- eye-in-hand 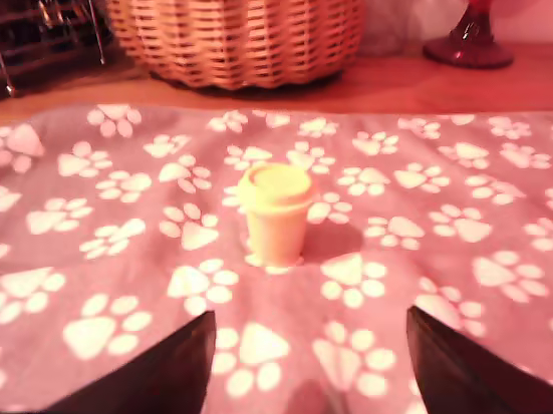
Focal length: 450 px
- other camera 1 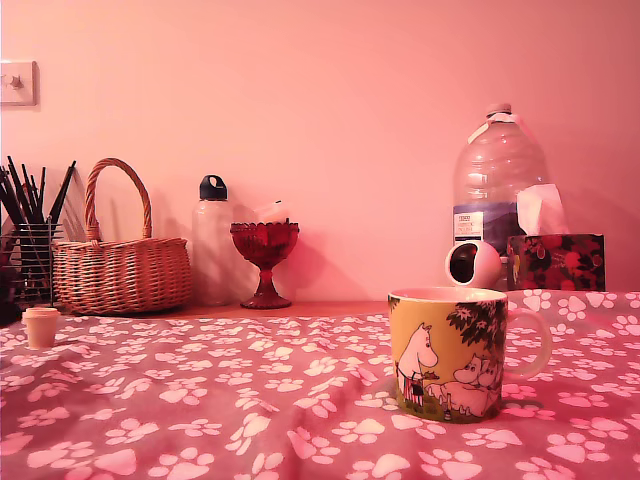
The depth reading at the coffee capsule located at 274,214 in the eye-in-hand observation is 0.192 metres.
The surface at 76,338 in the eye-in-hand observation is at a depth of 0.183 metres.
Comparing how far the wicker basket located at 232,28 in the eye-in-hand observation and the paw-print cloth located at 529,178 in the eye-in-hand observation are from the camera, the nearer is the paw-print cloth.
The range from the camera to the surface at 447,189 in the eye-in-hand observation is 0.271 metres.
